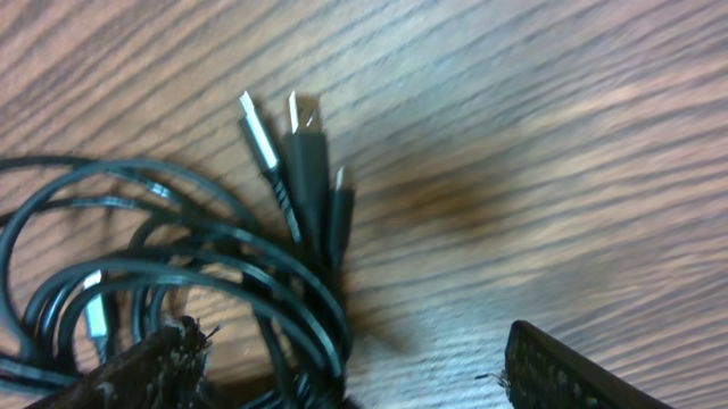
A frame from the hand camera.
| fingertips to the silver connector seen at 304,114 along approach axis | 66 mm |
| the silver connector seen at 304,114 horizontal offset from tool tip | left by 21 mm |
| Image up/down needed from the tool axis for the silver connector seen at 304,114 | up |
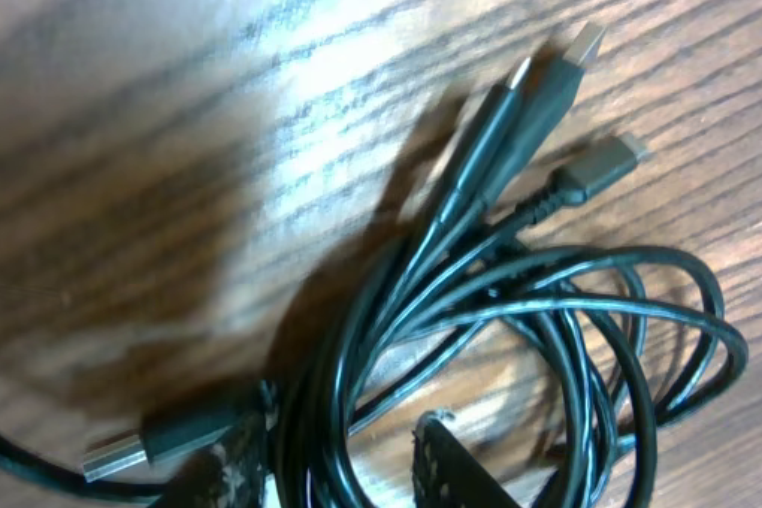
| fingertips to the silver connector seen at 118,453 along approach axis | 14 mm |
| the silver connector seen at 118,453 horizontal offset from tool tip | left by 54 mm |
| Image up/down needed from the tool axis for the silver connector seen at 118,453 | down |
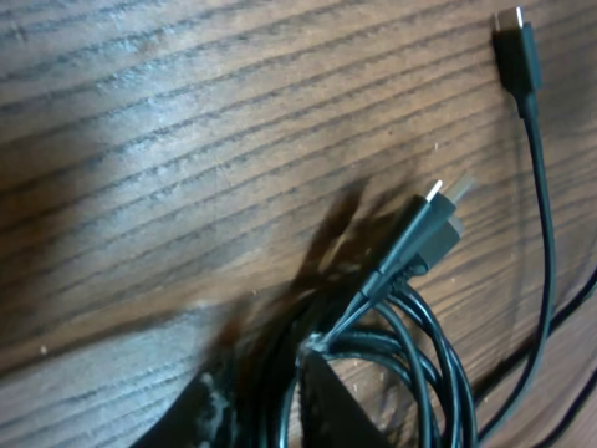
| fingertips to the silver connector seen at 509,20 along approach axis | 95 mm |
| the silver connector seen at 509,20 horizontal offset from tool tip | right by 88 mm |
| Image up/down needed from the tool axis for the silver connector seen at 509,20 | up |
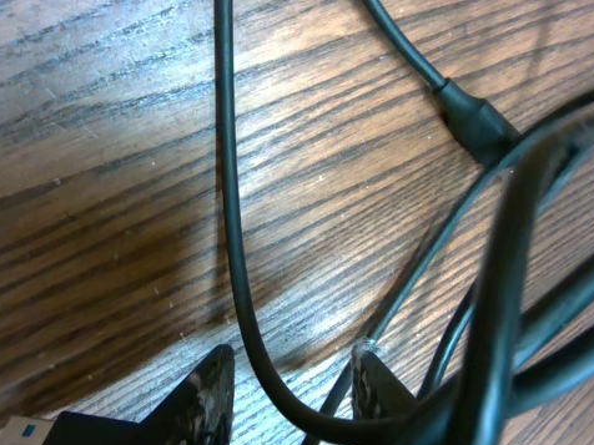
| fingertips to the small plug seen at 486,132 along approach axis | 63 mm |
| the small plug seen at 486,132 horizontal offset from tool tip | right by 63 mm |
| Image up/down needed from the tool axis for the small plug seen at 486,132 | up |
